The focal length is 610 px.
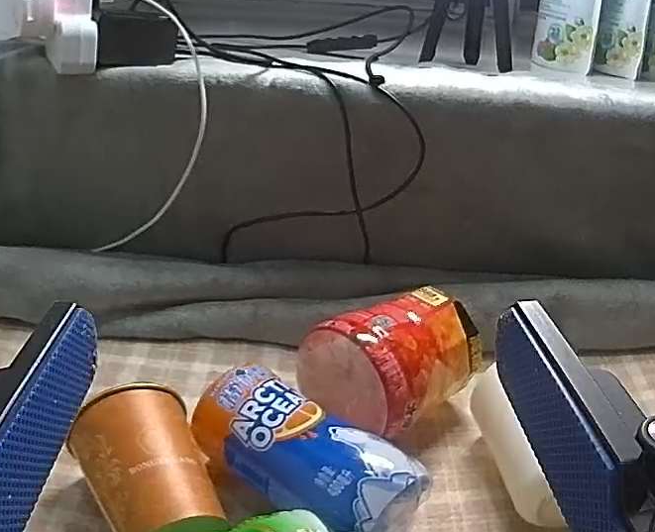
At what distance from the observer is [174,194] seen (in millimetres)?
445

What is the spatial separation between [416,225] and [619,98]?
0.647 feet

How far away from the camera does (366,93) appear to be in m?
0.427

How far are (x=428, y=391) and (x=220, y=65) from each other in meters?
0.280

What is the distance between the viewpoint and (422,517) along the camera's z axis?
1.087ft

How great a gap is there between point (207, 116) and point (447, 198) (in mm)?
192

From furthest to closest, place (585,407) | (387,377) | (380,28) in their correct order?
1. (380,28)
2. (387,377)
3. (585,407)

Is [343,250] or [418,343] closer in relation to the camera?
[418,343]

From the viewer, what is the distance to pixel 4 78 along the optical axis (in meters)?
0.419

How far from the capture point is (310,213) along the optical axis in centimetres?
45.1

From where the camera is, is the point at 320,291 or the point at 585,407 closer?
the point at 585,407

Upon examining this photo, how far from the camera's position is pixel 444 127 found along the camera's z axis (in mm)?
435

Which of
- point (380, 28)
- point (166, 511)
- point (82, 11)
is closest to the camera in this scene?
point (166, 511)

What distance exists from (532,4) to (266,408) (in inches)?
42.95

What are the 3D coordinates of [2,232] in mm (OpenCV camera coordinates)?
(-283, -20, 481)

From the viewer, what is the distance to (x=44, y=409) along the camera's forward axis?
0.307 ft

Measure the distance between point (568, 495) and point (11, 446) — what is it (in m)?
0.085

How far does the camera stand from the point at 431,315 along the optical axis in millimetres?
381

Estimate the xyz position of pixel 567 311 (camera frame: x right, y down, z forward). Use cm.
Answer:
(19.1, 4.2, 46.4)

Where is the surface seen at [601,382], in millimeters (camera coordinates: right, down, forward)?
(45, 21, 93)

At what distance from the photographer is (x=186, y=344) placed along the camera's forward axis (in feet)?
1.493
